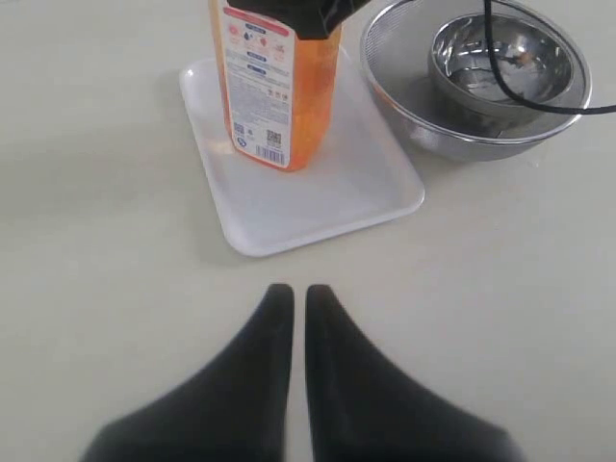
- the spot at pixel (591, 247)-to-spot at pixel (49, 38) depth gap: 130 mm
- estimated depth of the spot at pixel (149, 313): 384 mm
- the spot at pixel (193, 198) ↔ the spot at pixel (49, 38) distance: 296 mm
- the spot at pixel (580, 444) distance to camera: 339 mm
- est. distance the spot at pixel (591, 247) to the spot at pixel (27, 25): 660 mm
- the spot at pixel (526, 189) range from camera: 467 mm
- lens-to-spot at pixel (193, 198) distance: 446 mm
